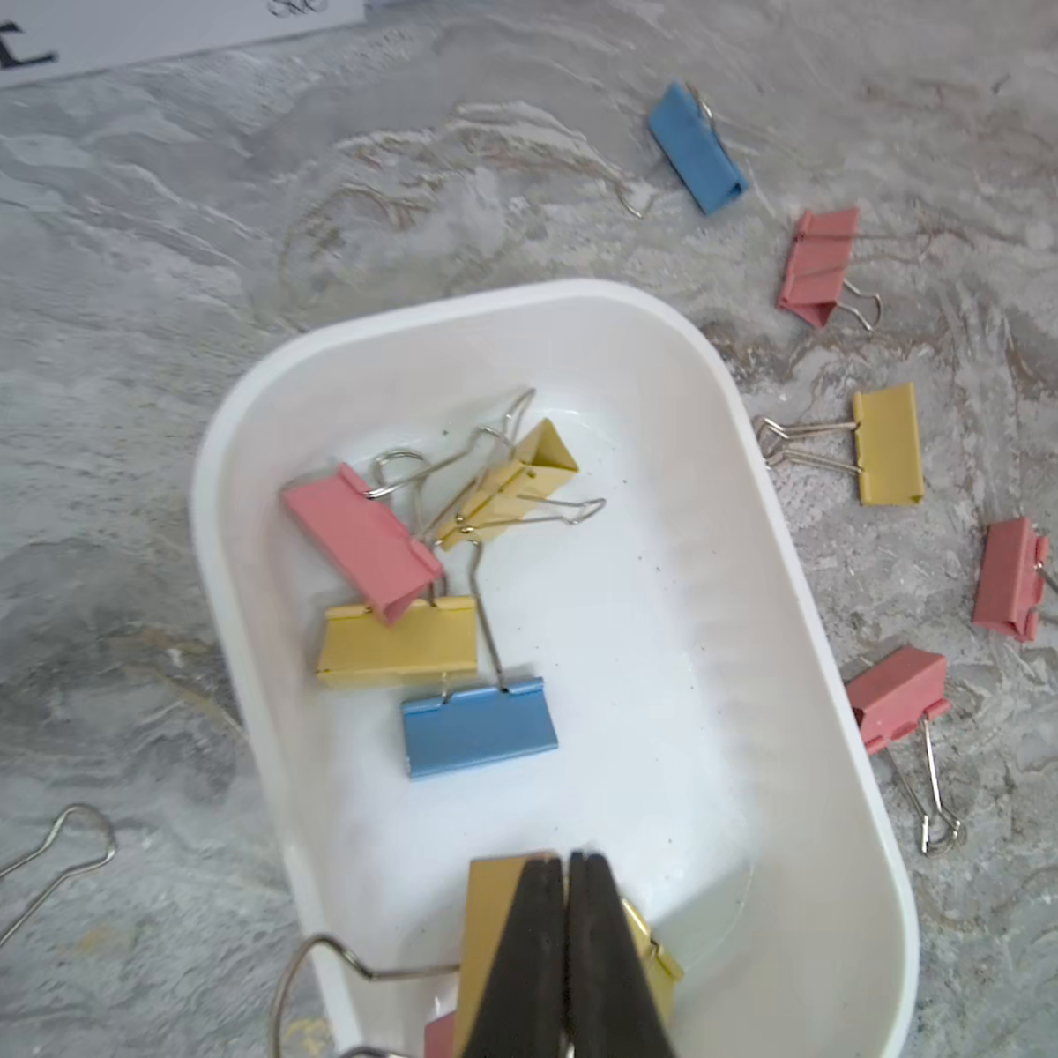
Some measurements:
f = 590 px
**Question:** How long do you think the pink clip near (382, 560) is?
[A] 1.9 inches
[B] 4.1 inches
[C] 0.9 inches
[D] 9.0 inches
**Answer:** [A]

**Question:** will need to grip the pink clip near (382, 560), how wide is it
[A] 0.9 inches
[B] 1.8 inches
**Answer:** [A]

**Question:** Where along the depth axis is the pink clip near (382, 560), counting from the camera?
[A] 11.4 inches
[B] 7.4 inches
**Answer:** [B]

